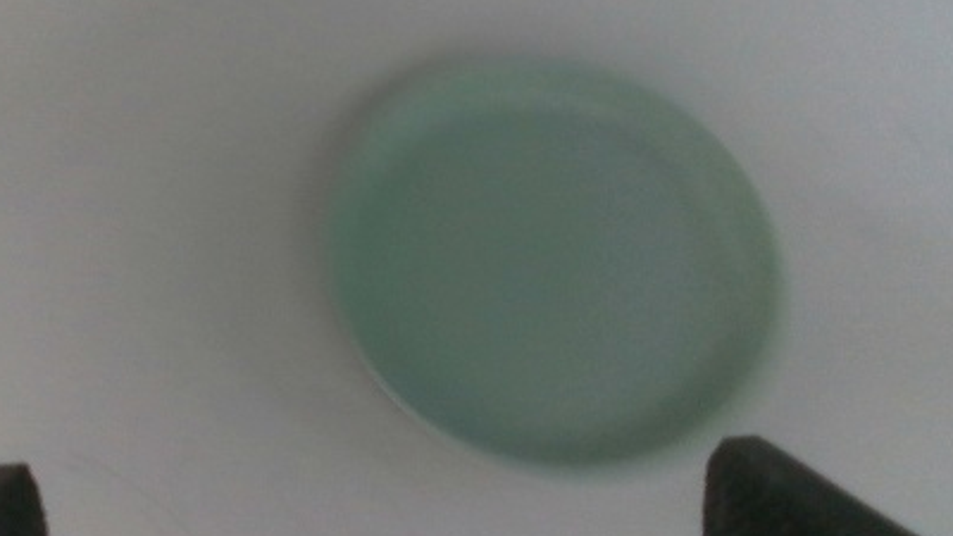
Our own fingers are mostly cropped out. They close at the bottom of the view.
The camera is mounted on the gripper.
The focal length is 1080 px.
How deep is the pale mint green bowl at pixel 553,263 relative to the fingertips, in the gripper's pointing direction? About 32.9 centimeters.
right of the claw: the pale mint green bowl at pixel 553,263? Yep.
